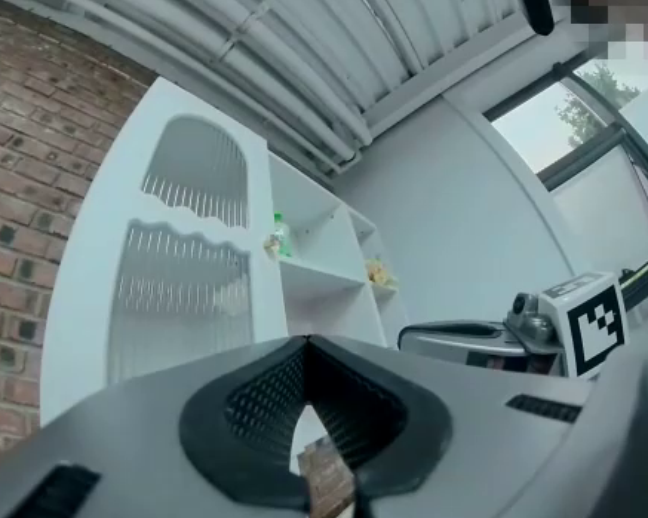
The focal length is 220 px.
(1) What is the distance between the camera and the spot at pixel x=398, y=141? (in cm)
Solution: Approximately 140.9 cm.
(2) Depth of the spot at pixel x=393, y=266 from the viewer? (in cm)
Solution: Approximately 128.5 cm.
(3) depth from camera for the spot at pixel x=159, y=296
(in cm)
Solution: Approximately 21.5 cm.
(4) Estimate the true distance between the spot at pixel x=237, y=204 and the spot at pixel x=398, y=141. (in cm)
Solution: Approximately 143.2 cm.
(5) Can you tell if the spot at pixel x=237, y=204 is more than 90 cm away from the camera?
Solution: No.
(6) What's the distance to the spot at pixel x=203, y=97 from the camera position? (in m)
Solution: Approximately 0.841 m.
